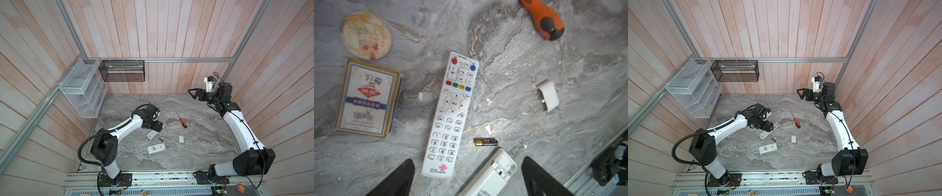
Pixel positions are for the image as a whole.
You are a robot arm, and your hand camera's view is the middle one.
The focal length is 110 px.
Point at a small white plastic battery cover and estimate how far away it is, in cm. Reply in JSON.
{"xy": [548, 96], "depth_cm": 22.1}
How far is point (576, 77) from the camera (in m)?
0.25
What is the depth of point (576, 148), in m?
0.27
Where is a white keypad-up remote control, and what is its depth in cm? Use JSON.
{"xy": [450, 115], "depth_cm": 17.1}
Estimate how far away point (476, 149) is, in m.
0.21
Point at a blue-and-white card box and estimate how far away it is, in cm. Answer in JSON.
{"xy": [366, 98], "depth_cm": 14.4}
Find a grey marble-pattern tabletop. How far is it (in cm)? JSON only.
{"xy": [585, 68], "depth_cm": 25.6}
